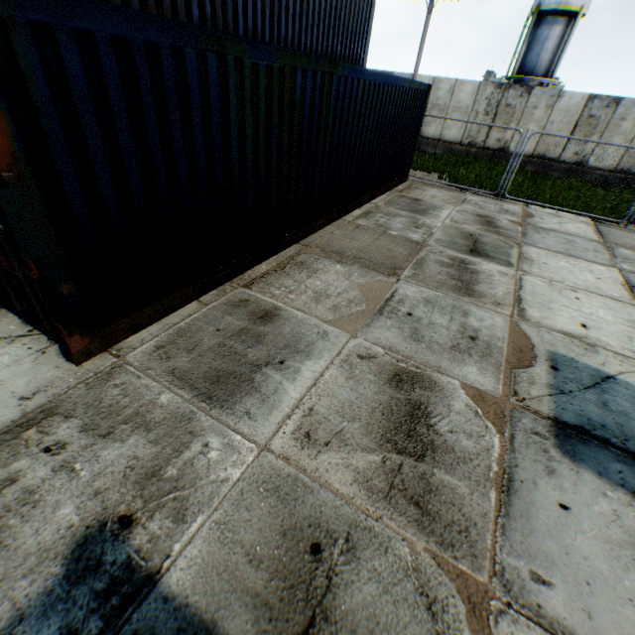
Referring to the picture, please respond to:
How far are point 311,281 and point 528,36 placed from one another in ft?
120

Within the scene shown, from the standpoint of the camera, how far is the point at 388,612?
2.05 m

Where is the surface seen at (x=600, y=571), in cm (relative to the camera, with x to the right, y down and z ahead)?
(212, 189, 237)

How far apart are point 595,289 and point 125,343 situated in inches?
324

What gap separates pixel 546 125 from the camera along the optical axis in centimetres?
1608

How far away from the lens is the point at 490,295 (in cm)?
563

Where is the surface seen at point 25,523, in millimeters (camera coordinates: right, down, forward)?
(-2051, 1445, 2229)

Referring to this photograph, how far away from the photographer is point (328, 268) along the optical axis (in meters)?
5.79

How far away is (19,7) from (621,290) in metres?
9.29

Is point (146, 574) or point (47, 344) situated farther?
point (47, 344)

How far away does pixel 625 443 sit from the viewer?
11.0 feet

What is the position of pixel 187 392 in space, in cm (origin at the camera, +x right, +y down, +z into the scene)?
(-134, 77, 327)

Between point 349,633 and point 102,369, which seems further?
point 102,369

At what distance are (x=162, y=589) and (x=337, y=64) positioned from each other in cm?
717

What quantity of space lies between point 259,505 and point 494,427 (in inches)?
97.7

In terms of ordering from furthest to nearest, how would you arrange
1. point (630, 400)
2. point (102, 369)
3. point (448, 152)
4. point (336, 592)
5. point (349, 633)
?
1. point (448, 152)
2. point (630, 400)
3. point (102, 369)
4. point (336, 592)
5. point (349, 633)

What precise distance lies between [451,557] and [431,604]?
0.36m

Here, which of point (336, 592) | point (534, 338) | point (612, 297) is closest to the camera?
point (336, 592)

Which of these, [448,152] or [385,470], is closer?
[385,470]

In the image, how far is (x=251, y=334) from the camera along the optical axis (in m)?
4.09

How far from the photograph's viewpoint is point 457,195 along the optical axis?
36.9 feet

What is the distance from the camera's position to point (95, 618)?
189cm

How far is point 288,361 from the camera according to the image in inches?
149
